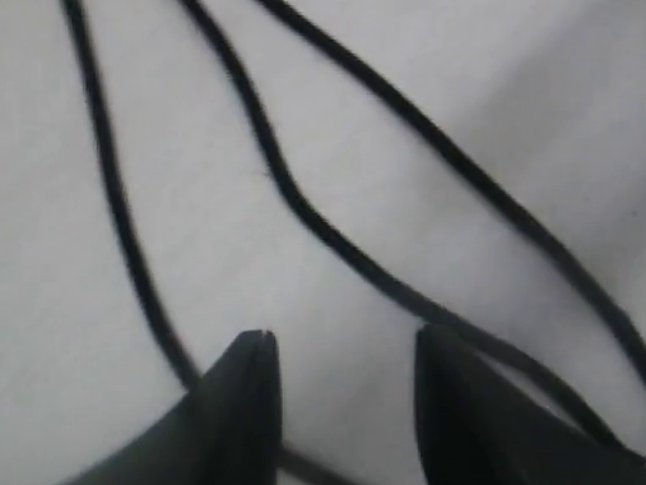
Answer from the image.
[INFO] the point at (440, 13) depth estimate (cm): 25.1
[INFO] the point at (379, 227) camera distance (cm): 23.4
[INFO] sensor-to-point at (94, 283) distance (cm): 23.4
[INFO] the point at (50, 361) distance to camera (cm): 22.9
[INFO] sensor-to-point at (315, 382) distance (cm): 22.4
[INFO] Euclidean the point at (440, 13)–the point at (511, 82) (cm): 4.0
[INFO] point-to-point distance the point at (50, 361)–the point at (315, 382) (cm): 9.5
